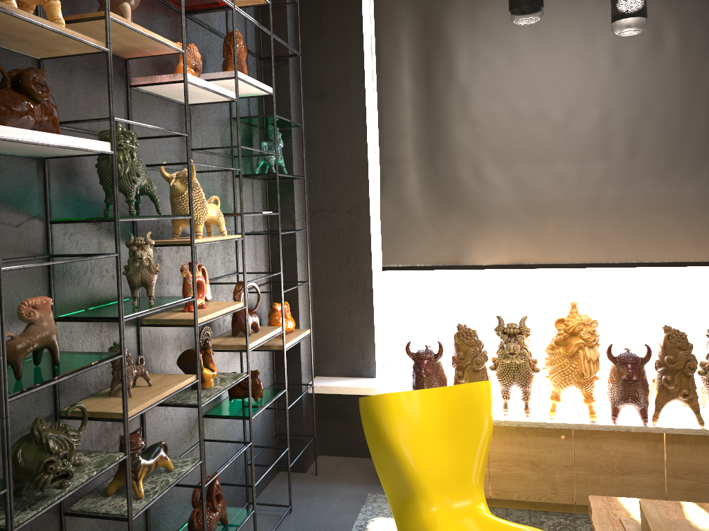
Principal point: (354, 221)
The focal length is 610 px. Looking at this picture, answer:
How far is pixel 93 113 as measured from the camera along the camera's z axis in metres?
2.35

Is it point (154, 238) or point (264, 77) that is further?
point (264, 77)

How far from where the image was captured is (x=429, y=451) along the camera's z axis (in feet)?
9.11

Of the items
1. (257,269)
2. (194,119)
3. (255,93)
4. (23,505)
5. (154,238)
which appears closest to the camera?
(23,505)

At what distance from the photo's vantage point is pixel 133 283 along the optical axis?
2.24 m

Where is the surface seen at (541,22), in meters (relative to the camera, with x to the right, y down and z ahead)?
(1.19, -1.27, 3.90)

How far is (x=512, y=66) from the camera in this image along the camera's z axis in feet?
12.9

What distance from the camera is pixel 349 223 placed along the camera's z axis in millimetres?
4227

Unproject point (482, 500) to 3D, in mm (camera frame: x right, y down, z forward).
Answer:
(577, 1259, 2751)

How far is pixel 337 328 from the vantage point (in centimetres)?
427

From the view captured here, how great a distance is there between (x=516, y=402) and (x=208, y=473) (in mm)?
1817

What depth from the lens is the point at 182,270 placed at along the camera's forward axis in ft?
8.82

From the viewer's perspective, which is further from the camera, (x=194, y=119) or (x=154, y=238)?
(x=194, y=119)

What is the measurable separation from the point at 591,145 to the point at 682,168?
54 centimetres

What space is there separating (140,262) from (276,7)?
7.78ft

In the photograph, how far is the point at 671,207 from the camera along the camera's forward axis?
374 centimetres

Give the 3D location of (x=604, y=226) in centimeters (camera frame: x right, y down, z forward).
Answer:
(157, 3, 383)

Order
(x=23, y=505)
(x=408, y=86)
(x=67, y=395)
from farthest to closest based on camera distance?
1. (x=408, y=86)
2. (x=67, y=395)
3. (x=23, y=505)

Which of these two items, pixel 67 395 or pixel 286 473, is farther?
pixel 286 473

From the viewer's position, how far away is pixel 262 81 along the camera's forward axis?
400 centimetres

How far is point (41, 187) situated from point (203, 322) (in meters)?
0.86

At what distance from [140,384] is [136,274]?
47 cm

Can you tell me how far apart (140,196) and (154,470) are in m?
1.09
